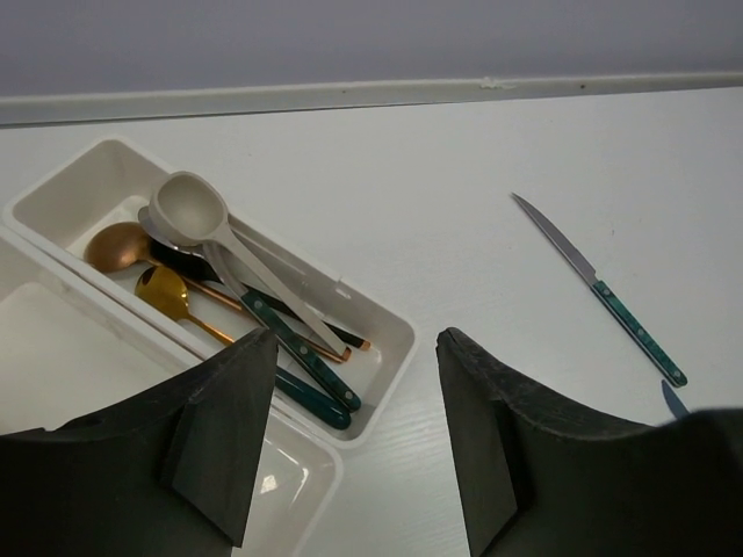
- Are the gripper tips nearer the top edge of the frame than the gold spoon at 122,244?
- No.
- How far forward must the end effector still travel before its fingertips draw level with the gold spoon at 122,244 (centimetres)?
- About 15.0 cm.
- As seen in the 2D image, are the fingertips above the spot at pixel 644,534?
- Yes.
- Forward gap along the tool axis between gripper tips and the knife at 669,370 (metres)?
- About 0.109 m.
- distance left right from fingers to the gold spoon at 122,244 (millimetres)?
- Left by 178 mm.
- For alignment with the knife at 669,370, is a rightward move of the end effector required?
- Yes.
